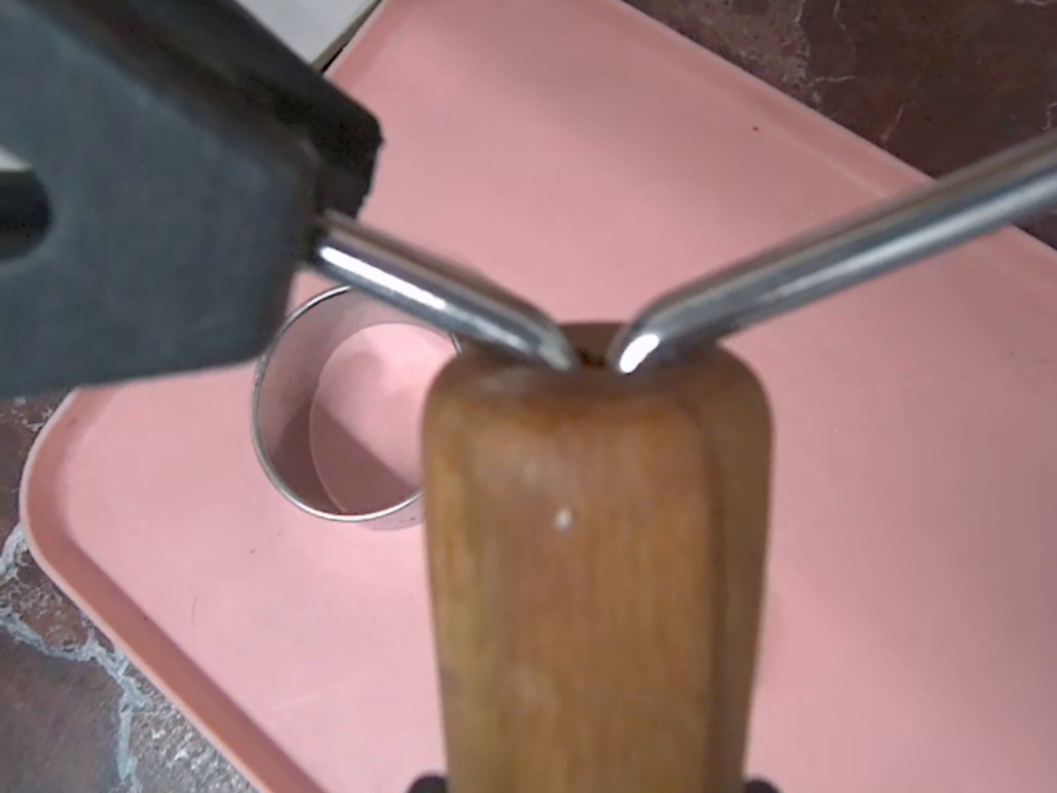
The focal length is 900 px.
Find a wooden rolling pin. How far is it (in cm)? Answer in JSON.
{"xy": [593, 482], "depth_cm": 6.5}
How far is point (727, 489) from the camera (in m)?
0.068
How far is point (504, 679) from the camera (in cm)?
6.9
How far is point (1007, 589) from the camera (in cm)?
27.1
